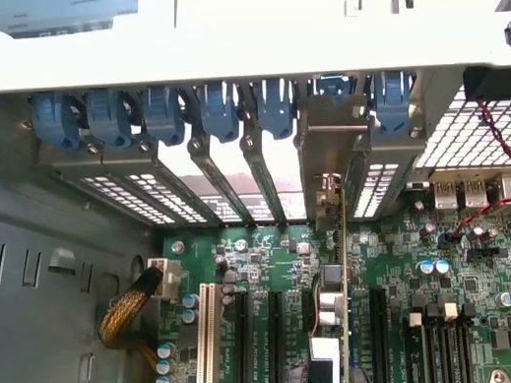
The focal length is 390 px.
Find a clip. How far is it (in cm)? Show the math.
Location: (219, 110)
Edge pixels: (201, 115), (235, 109)
Apparent size = sqrt((235 - 201)**2 + (115 - 109)**2) = 35 px
Actual size ~ 1.2 cm
Distance from the camera = focal length * actual size / apparent size = 390 * 1.2 / 35 = 13.4 cm
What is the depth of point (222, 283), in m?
0.244
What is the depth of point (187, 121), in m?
0.145
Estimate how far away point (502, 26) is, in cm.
10.4
